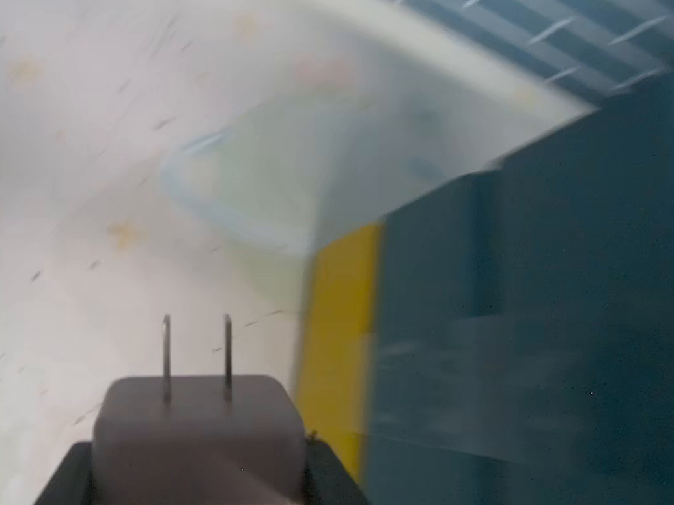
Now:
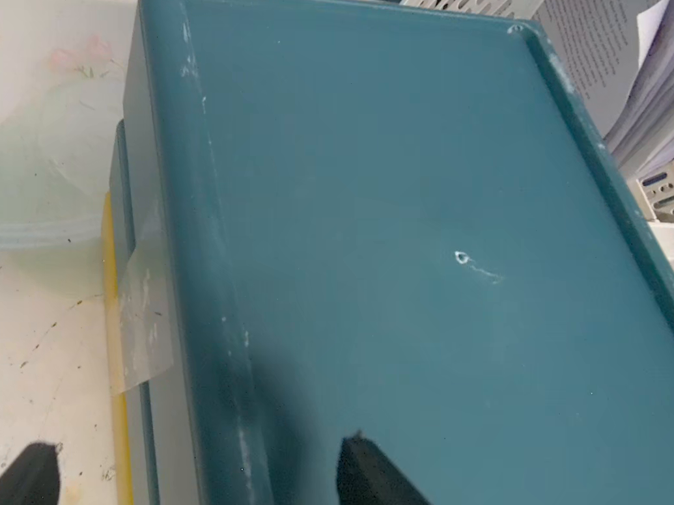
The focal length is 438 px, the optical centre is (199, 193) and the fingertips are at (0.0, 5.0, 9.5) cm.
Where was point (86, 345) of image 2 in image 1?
[275, 355]
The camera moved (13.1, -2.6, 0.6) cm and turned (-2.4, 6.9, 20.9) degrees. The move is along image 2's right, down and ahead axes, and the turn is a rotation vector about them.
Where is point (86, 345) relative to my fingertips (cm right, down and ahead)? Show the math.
In image 1: (275, 355)
Lens distortion: small
Corrected for the turn = (275, 355) rotated by (2.4, -6.9, -20.9) degrees = (270, 305)
Shift in x = 270 - 86 = 184 px
Pixels from centre = 270 - 199 = 71 px
Depth = (focal length * move right - pixels from centre * move ahead) / shift = (438 * 13.1 - 71 * 0.6) / 184 = (5737.8 - 42.6) / 184 = 5695.2 / 184 = 31.0 cm
Right of the camera: about -7.9 cm
Down from the camera: about 10.0 cm
Offset = (right, down, depth) - fingertips = (-7.9, 10.0, 31.0) - (0.0, 5.0, 9.5) = (-7.9, 5.0, 21.5) cm
Is that point where the fingertips would close? no
